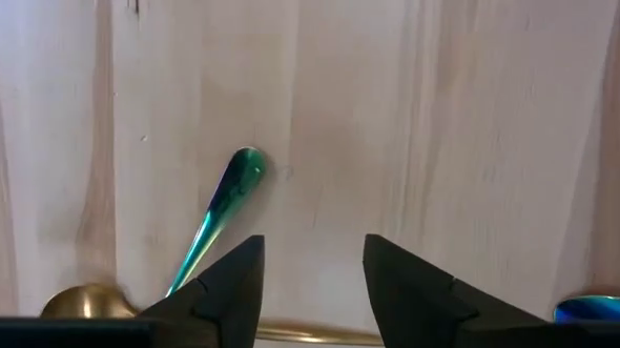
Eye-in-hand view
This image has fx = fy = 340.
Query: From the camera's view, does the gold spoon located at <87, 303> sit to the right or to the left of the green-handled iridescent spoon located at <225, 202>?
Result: Left
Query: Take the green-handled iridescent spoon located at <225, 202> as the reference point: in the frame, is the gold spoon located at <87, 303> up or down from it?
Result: Down
